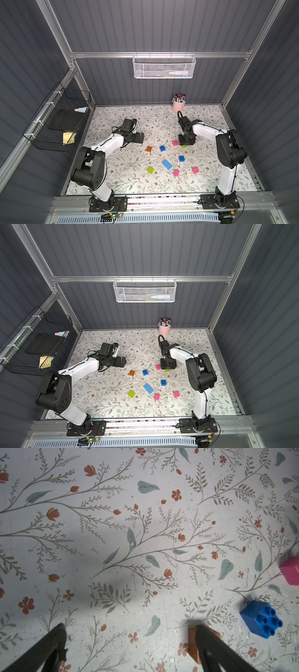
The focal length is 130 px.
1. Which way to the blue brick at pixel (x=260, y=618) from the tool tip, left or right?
right
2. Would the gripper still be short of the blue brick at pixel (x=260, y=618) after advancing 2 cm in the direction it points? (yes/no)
Yes
